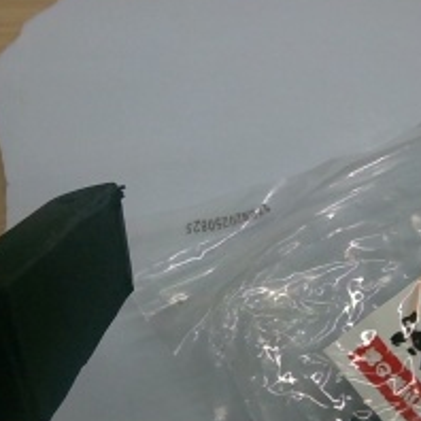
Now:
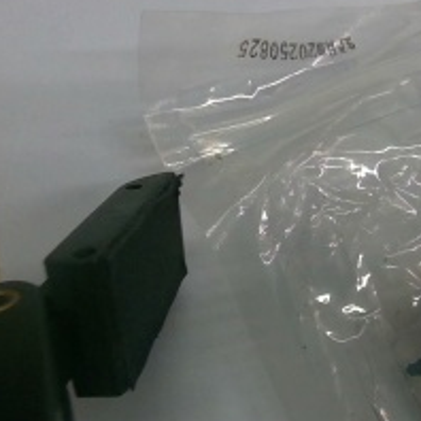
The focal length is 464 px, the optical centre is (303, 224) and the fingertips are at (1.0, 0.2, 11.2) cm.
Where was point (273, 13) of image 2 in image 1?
[206, 202]
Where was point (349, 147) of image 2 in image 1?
[265, 279]
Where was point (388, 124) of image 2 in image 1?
[292, 258]
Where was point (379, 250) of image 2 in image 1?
[295, 345]
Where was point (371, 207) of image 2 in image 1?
[285, 316]
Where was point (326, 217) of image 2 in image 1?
[254, 329]
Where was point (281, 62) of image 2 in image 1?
[218, 231]
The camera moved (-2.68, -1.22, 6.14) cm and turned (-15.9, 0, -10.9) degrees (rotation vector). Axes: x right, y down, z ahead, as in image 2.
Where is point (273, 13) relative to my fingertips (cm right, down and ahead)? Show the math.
In image 1: (206, 202)
Lens distortion: small
With the camera's turn undone = (206, 202) rotated by (15.9, 0, 10.9) degrees = (219, 49)
Shift in x = 219 − 273 = -54 px
Pixels from centre = 219 − 303 = -84 px
Depth = (focal length × move right − pixels from centre × move ahead) / shift = (464 × (-2.68) − (-84) × 6.14) / (-54) = (-1243.52 − (-515.76)) / (-54) = -727.76 / (-54) = 13.5 cm
Right of the camera = (x − centre x) × depth / focal length = (273 − 303) × 13.5 / 464 = -0.9 cm
Down from the camera = (y − centre y) × depth / focal length = (13 − 224) × 13.5 / 464 = -6.1 cm
From the fingertips = (right, down, depth) − fingertips = (-0.9, -6.1, 13.5) − (1.0, 0.2, 11.2) = (-1.9, -6.3, 2.3) cm
Would closing now pinch that exact spot? no
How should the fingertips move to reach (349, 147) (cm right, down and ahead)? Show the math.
In image 1: (265, 279)
Lens distortion: small
With the camera's turn undone = (265, 279) rotated by (15.9, 0, 10.9) degrees = (267, 142)
Shift in x = 267 − 349 = -82 px
Pixels from centre = 267 − 303 = -36 px
Depth = (focal length × move right − pixels from centre × move ahead) / shift = (464 × (-2.68) − (-36) × 6.14) / (-82) = (-1243.52 − (-221.04)) / (-82) = -1022.48 / (-82) = 12.5 cm
Right of the camera = (x − centre x) × depth / focal length = (349 − 303) × 12.5 / 464 = 1.2 cm
Down from the camera = (y − centre y) × depth / focal length = (147 − 224) × 12.5 / 464 = -2.1 cm
From the fingertips = (right, down, depth) − fingertips = (1.2, -2.1, 12.5) − (1.0, 0.2, 11.2) = (0.2, -2.3, 1.3) cm
Would closing now pinch that exact spot? no
